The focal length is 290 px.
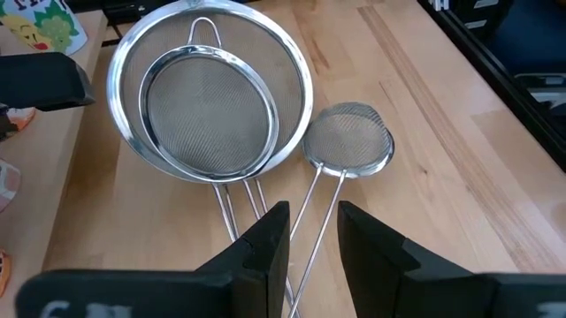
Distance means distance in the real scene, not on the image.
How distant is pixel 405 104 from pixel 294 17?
8.59 inches

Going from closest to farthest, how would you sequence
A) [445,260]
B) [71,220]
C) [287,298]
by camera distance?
[445,260] → [287,298] → [71,220]

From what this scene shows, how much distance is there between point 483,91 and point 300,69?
21.3cm

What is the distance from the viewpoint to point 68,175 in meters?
0.259

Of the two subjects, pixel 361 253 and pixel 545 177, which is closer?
pixel 361 253

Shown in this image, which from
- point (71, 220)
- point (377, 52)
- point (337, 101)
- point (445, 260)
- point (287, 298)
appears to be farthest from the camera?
point (377, 52)

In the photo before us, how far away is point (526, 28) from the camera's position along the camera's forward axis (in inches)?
29.86

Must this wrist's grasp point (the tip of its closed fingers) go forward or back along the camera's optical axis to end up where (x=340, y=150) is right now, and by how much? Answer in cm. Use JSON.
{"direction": "forward", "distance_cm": 13.7}

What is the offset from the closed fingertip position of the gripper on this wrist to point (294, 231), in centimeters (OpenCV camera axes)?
(-0.2, 4.1, 13.6)

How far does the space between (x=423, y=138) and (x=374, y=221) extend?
9.43 inches

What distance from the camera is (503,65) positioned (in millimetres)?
339

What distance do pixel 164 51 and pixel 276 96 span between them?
0.111 m

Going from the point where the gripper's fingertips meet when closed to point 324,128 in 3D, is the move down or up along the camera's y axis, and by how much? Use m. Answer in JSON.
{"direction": "up", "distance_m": 0.049}

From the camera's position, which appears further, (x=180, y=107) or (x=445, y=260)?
(x=180, y=107)

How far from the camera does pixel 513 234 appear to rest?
0.235 m

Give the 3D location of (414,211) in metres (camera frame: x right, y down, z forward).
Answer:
(0.113, 0.043, 0.251)

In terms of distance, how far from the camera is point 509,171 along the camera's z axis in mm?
266

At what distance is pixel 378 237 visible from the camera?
0.075 m

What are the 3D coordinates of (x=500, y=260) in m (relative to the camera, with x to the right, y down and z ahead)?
(0.171, 0.078, 0.225)

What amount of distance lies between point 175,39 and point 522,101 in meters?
0.364

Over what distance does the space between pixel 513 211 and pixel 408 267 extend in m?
0.253

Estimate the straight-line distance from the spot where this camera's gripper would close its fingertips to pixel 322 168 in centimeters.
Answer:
13.5

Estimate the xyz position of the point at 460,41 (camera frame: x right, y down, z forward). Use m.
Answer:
(0.228, -0.157, 0.371)

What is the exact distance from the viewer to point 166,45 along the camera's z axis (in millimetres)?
264

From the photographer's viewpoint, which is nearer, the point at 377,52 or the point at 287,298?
the point at 287,298

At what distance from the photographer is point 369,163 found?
0.238 m

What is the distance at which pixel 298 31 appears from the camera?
40.2cm
